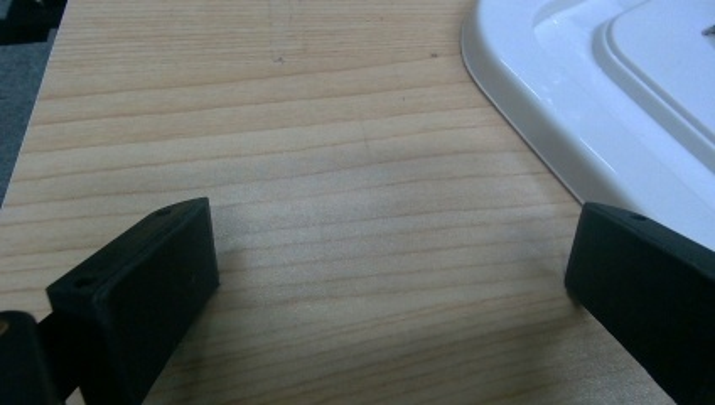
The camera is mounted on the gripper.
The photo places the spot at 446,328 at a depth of 93 mm.
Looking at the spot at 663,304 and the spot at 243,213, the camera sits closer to the spot at 663,304.
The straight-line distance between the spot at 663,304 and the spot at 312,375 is 73 mm.
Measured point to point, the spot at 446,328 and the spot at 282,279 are 45 mm apart.
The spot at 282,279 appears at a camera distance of 99 mm.
